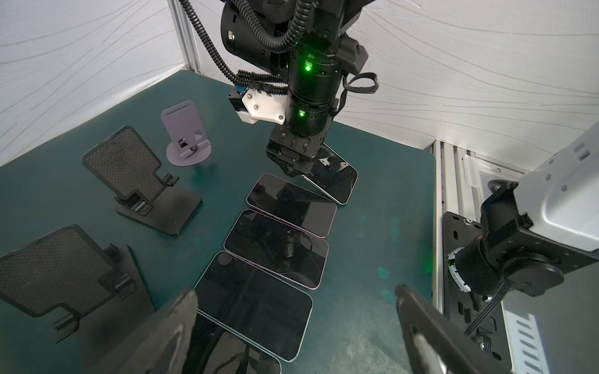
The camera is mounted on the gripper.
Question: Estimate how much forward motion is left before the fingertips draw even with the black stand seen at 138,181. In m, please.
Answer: The along-axis distance from the fingertips to the black stand seen at 138,181 works out to 0.196 m.

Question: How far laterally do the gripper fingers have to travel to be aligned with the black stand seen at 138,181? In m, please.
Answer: With respect to the gripper tips, the lateral displacement of the black stand seen at 138,181 is 0.210 m to the left.

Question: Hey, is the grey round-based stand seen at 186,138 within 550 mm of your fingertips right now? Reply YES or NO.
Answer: YES.

